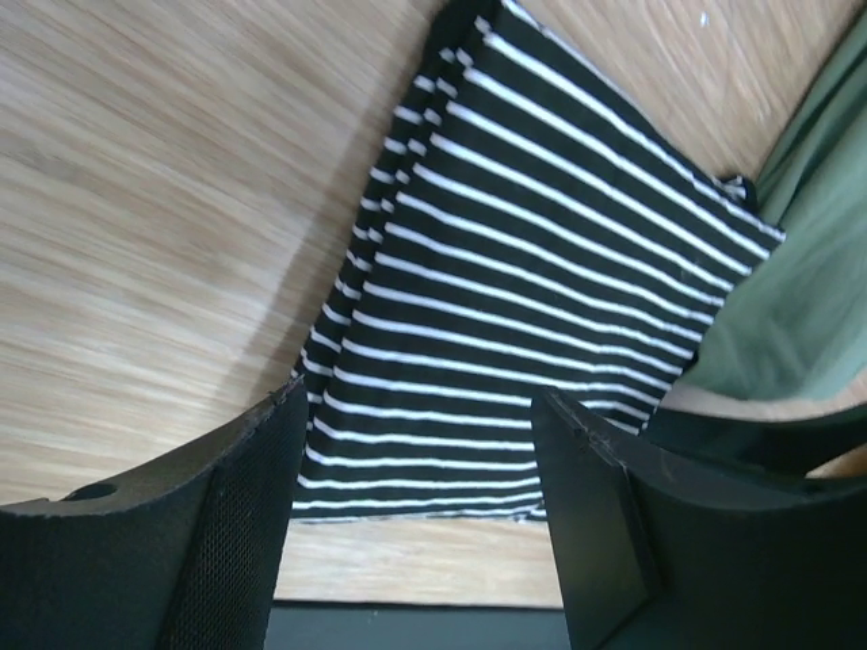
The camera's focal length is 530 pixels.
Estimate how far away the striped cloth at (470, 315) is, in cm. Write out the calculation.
True span ≈ 18.3 cm
Edges: (321, 519), (629, 101)
Apparent span = √((629 - 321)² + (519 - 101)²) = 519 px
Depth = focal length × true span / apparent span = 530 × 18.3 / 519 = 18.7 cm
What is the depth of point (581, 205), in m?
0.18
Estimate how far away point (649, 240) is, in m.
0.20
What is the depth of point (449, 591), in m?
0.33
